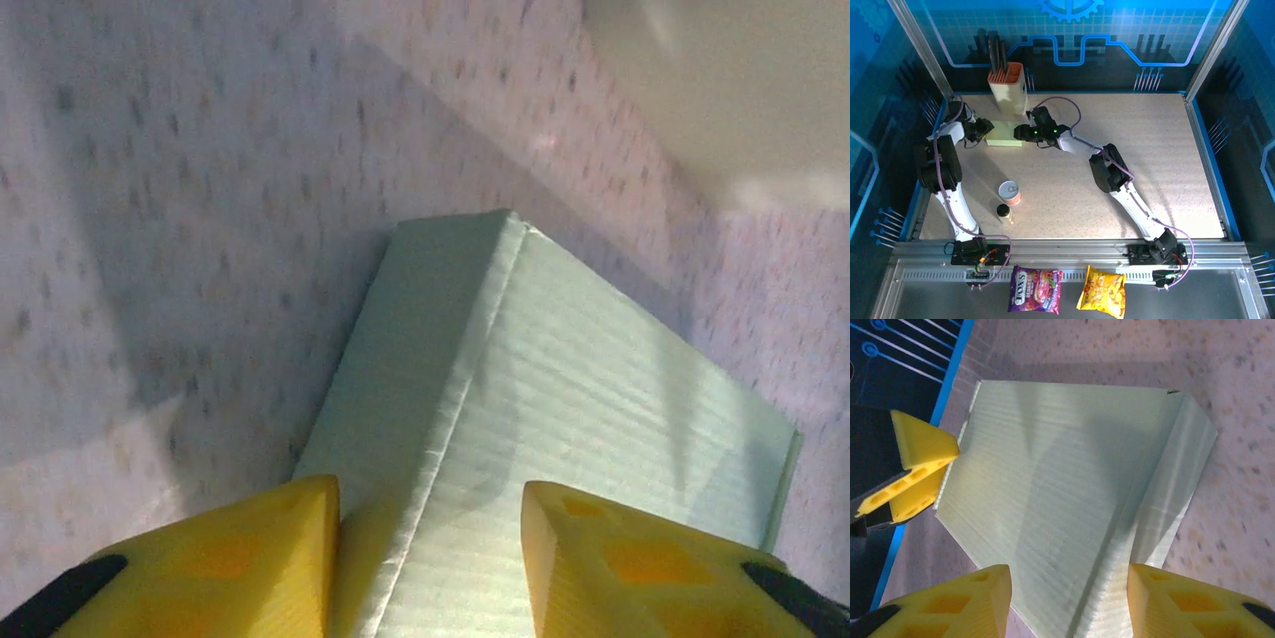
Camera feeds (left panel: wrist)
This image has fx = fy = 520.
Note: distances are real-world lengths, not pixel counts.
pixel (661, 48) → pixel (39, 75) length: 15.6 cm.
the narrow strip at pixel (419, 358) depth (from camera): 9.9 cm.
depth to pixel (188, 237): 10.7 cm.
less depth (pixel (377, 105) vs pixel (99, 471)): Pixel (99, 471).
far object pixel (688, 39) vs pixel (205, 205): Pixel (688, 39).
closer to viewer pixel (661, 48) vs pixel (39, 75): Pixel (39, 75).
